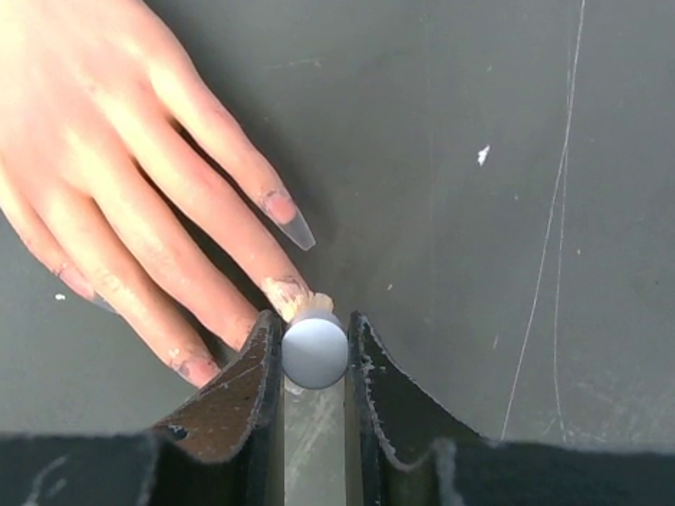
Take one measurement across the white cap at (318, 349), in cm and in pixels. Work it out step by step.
Real span ≈ 1.4 cm
Edge pixels: (282, 349), (346, 349)
Span in pixels = 346 − 282 = 64 px
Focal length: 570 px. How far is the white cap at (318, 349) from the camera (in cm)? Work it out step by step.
Distance from the camera = focal length × real span / span in pixels = 570 × 1.4 / 64 = 12.5 cm
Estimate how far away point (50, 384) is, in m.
0.21
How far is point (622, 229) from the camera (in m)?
0.17
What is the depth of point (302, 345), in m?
0.12
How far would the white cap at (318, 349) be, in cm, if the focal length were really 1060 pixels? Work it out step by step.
Distance from the camera = focal length × real span / span in pixels = 1060 × 1.4 / 64 = 23.2 cm
